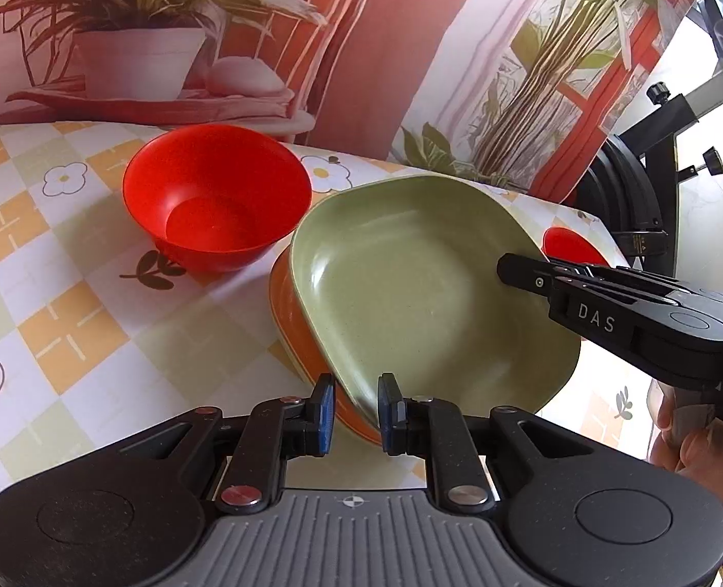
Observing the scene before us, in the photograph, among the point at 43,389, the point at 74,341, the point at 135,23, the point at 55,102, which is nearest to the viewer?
the point at 43,389

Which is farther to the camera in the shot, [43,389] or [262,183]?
[262,183]

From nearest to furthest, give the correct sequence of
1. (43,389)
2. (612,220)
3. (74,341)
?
(43,389)
(74,341)
(612,220)

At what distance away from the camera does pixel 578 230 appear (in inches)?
18.39

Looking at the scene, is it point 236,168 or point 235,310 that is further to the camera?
point 236,168

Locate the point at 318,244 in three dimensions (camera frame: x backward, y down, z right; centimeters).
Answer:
(-19.6, -2.5, -2.2)

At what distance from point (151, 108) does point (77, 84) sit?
9.8cm

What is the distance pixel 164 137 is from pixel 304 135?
0.869 feet

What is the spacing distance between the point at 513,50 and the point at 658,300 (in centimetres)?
42.6

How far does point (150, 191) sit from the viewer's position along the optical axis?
8.61 inches

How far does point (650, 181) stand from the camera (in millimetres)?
588

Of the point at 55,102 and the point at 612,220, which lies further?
the point at 612,220

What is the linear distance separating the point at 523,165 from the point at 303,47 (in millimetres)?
418

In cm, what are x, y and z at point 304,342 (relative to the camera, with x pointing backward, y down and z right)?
(-18.2, 2.3, -2.7)

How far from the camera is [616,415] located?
11.88 inches

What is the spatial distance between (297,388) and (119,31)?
1.237 ft

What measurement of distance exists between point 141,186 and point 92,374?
0.390 feet

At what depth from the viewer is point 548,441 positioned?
0.079 m

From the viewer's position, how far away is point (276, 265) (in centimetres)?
21.8

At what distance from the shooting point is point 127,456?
63 millimetres

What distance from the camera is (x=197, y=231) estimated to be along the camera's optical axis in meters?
0.247

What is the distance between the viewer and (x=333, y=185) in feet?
1.079

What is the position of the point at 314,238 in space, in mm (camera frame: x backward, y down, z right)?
(-193, -28, -24)
